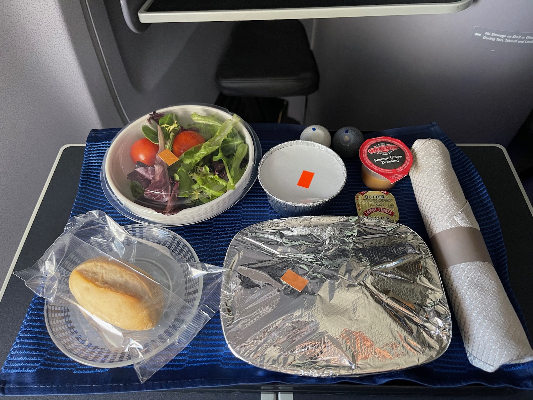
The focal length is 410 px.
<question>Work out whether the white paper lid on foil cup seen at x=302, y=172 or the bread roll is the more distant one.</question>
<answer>white paper lid on foil cup</answer>
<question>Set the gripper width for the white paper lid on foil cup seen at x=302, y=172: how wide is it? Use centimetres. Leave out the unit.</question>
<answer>7.9</answer>
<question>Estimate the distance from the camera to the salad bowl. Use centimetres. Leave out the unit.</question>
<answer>39.8</answer>
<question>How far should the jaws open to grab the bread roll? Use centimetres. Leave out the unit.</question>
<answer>4.5</answer>
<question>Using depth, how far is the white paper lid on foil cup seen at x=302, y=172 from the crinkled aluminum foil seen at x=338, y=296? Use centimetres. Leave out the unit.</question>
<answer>11.9</answer>
